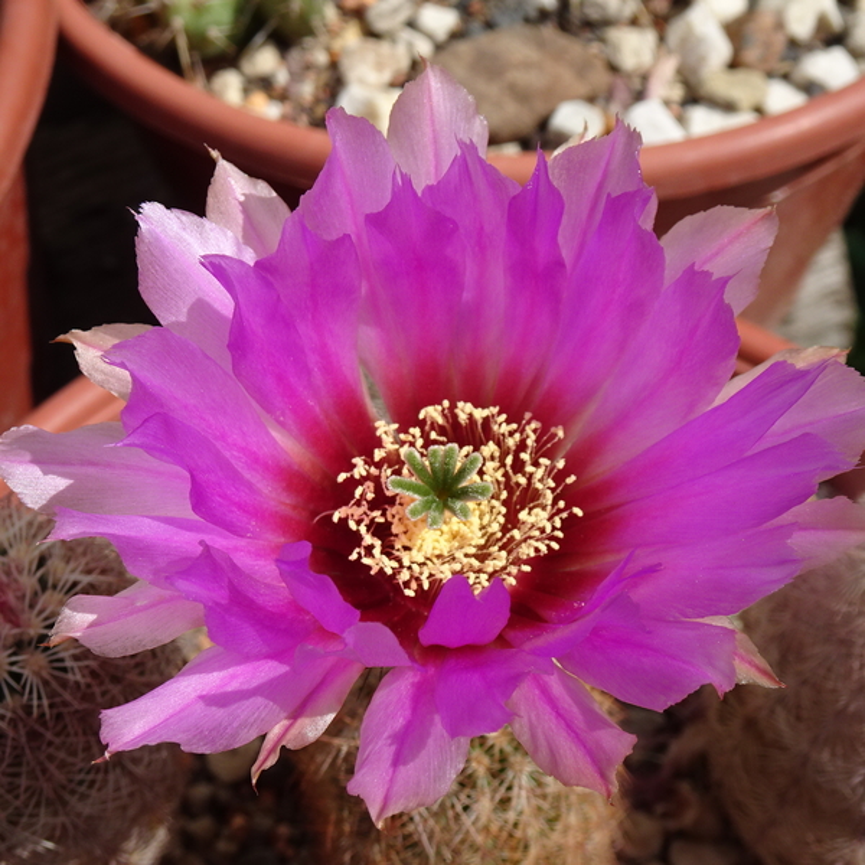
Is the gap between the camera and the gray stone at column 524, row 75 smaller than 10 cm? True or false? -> False.
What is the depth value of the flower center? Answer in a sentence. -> The distance from the camera to the flower center is 15.6 cm.
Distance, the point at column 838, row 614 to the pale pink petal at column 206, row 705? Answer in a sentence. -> The straight-line distance between the point at column 838, row 614 and the pale pink petal at column 206, row 705 is 7.2 cm.
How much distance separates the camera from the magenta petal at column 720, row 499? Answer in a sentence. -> By my estimate, the magenta petal at column 720, row 499 is 14.1 cm from the camera.
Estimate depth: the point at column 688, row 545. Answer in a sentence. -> Looking through the camera, the point at column 688, row 545 is about 14.2 cm away.
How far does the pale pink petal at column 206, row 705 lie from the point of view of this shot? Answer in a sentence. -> The distance from the camera to the pale pink petal at column 206, row 705 is 13.7 cm.
